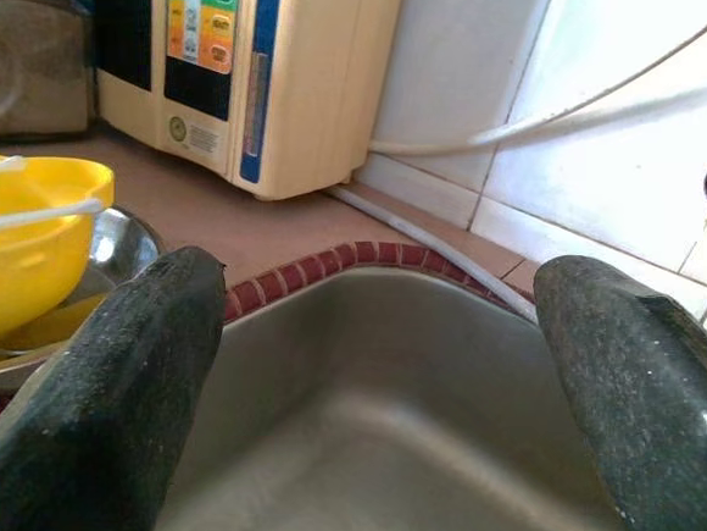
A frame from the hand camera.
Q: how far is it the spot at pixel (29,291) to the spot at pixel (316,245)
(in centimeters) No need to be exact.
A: I get 20 cm.
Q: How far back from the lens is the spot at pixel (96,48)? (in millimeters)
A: The depth is 411 mm.
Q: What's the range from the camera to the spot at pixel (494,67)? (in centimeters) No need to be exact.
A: 39 cm.
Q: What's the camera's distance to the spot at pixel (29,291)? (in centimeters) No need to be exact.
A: 19 cm or so.
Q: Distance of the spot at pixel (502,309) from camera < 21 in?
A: yep
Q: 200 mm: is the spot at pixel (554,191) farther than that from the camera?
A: yep
